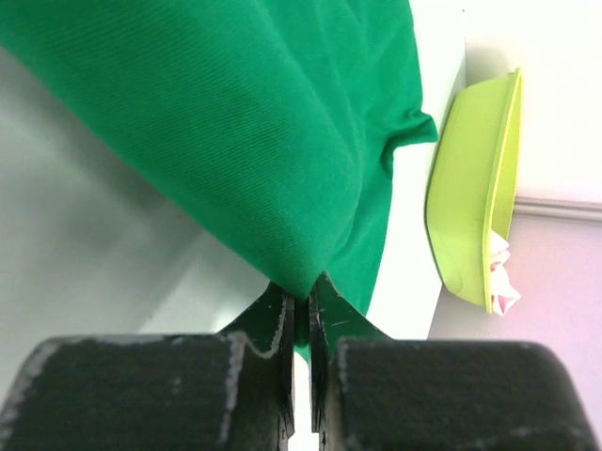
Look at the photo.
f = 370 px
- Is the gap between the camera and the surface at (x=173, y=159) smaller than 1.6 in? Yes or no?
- No.
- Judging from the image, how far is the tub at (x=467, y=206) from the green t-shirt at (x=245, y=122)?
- 14.8 in.
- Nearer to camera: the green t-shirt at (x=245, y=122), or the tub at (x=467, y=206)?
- The green t-shirt.
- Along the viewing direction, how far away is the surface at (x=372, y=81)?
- 8.6 in.
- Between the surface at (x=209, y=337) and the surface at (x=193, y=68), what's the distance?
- 2.9 in.
